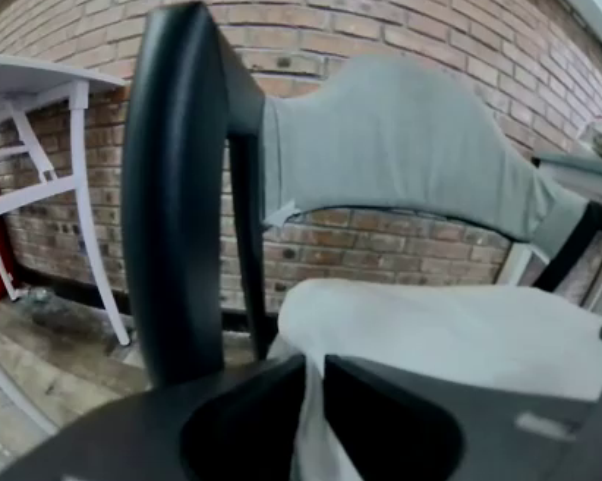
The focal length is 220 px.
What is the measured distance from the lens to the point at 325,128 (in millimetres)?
250

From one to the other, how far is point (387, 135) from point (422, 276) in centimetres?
51.7

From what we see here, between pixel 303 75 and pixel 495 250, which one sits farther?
pixel 495 250

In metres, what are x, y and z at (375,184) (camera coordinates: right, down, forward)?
(0.112, -0.086, 0.318)

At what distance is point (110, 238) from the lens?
0.586m

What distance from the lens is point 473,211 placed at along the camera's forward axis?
328mm

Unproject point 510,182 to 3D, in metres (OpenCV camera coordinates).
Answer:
(0.358, -0.105, 0.287)

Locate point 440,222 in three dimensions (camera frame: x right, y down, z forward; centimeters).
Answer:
(40.6, -5.7, 57.9)

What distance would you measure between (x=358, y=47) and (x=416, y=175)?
14.13 inches

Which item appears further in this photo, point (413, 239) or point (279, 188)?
point (413, 239)

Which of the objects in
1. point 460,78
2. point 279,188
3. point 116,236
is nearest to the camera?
point 279,188

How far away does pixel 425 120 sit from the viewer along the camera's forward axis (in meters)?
0.306

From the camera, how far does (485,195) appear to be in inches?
12.26

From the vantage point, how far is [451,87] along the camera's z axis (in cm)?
30.1

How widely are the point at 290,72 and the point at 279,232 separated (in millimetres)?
393

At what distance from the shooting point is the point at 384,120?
0.294 meters

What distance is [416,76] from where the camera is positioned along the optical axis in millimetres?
296

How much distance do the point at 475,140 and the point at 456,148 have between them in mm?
44

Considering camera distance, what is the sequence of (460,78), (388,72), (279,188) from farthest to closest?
(460,78) → (388,72) → (279,188)

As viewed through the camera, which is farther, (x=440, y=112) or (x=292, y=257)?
(x=292, y=257)

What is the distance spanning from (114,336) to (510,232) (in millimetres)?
1100

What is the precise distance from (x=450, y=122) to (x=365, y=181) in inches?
7.68

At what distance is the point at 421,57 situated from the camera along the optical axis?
1.362ft
